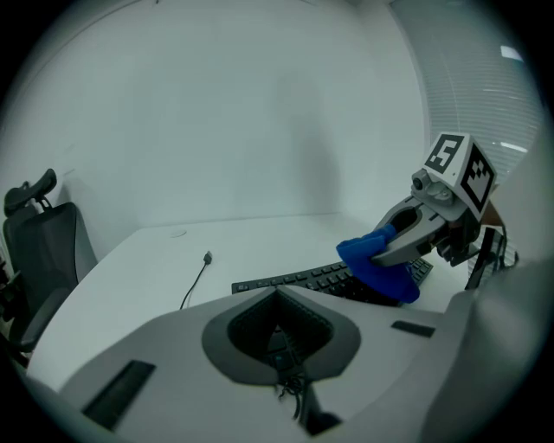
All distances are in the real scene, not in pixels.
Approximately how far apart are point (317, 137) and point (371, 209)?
526 mm

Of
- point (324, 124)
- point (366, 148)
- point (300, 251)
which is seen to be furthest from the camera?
point (366, 148)

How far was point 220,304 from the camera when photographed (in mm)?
68

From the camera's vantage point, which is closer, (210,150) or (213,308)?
(213,308)

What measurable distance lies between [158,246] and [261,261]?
0.280 m

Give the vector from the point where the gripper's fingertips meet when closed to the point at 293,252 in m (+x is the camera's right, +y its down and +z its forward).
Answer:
(0.027, 0.015, 0.179)

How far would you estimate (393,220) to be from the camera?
150 mm

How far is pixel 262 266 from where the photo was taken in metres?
0.237

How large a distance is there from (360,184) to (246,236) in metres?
0.616

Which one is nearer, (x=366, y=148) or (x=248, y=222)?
(x=248, y=222)

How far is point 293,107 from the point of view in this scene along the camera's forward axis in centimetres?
40.6

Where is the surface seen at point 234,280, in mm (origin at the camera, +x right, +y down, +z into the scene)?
(-72, 98, 199)

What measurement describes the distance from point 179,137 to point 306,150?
1.515 ft

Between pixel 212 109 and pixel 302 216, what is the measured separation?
1.696ft

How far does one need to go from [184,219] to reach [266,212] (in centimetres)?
30.5

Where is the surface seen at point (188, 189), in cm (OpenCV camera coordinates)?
(-30.6, -11.3, 39.0)

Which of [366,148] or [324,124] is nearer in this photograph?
[324,124]

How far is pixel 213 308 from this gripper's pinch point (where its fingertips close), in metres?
0.066

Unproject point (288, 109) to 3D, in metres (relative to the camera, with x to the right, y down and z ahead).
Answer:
(0.042, -0.428, 0.404)

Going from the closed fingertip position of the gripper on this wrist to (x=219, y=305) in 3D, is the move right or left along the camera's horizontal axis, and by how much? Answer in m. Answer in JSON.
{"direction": "left", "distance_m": 0.042}

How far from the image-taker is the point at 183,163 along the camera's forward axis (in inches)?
14.14

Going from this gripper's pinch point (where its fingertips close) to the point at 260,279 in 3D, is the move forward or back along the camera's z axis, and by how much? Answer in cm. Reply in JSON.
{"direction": "forward", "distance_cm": 6.2}

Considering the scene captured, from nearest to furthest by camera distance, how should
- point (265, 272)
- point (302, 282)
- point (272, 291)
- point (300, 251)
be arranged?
point (272, 291) → point (302, 282) → point (265, 272) → point (300, 251)

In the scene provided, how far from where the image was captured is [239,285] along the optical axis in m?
0.159

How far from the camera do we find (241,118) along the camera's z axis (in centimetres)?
36.9

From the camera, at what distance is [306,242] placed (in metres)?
0.330

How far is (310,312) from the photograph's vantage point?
2.48 inches
